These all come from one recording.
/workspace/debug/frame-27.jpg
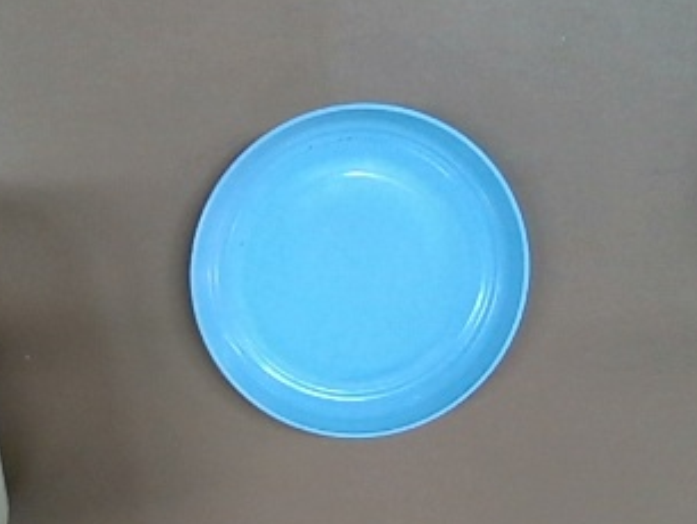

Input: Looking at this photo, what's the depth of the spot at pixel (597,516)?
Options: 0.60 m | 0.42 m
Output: 0.60 m
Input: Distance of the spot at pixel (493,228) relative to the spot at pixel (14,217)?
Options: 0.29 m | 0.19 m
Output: 0.29 m
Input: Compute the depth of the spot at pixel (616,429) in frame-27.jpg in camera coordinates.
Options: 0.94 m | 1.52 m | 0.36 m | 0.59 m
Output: 0.59 m
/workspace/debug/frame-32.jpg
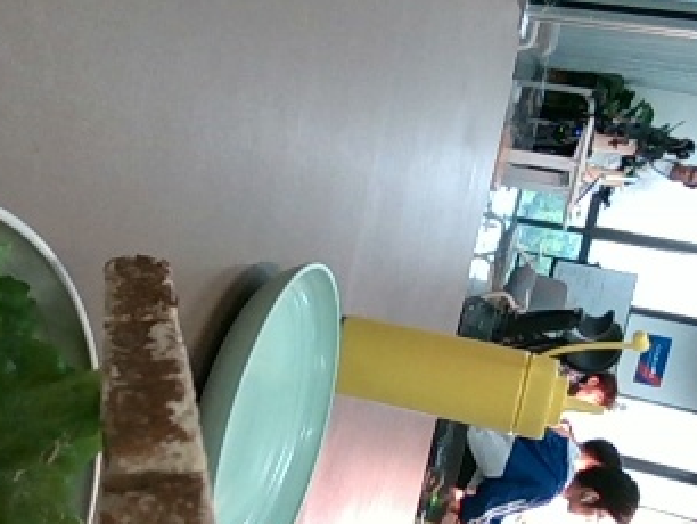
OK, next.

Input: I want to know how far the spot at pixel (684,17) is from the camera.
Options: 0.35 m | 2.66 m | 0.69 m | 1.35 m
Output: 1.35 m
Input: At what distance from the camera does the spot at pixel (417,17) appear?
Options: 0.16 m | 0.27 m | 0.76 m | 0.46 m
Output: 0.76 m
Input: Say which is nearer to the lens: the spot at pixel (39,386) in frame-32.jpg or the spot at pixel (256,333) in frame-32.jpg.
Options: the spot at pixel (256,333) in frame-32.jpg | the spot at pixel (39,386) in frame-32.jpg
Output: the spot at pixel (39,386) in frame-32.jpg
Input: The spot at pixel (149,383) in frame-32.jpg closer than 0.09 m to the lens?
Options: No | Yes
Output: No
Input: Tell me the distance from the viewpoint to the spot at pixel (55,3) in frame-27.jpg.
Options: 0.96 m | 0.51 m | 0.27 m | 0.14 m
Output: 0.51 m
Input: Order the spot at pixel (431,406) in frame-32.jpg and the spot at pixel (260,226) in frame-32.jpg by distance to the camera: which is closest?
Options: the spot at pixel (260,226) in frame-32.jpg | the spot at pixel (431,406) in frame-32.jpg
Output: the spot at pixel (260,226) in frame-32.jpg
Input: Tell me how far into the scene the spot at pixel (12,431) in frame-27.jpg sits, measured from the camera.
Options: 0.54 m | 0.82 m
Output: 0.54 m
